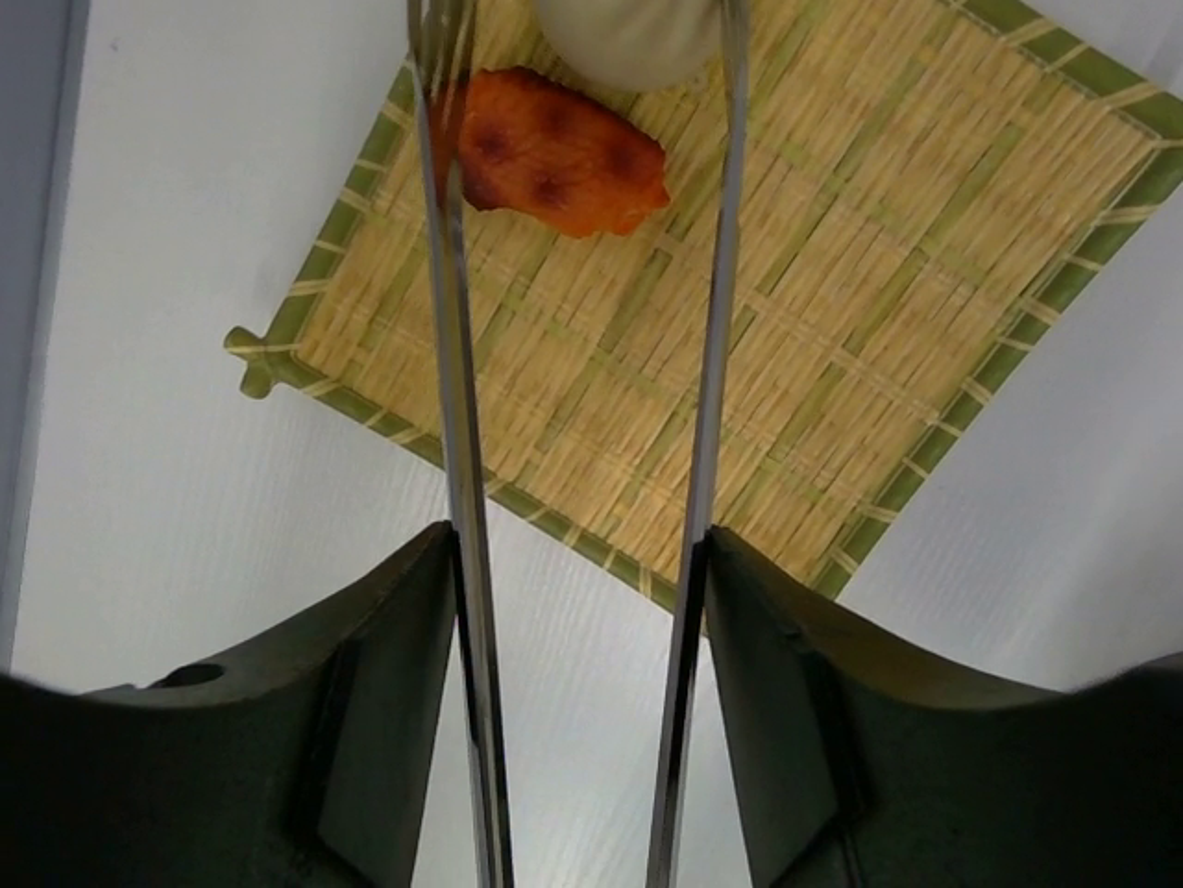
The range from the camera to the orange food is 20.8 cm.
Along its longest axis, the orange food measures 6.2 cm.
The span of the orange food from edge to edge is 3.8 cm.
